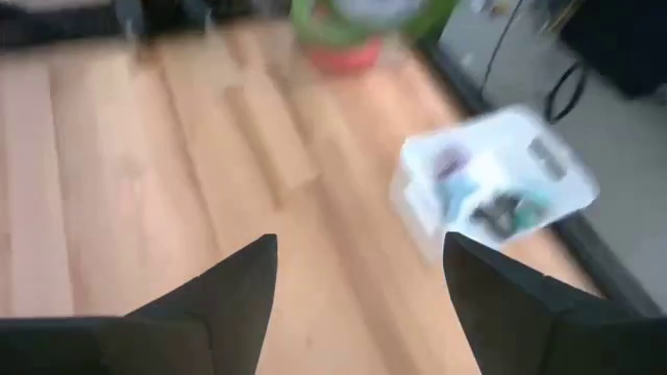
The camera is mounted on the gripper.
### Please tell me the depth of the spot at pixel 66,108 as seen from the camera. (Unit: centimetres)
Around 41.5 cm

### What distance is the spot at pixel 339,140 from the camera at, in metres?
Around 0.454 m

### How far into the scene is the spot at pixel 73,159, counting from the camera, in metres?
Around 0.384 m

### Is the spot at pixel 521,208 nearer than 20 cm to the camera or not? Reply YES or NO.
NO

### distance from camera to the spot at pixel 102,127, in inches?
Around 16.1 in

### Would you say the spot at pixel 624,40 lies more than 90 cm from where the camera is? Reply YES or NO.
YES

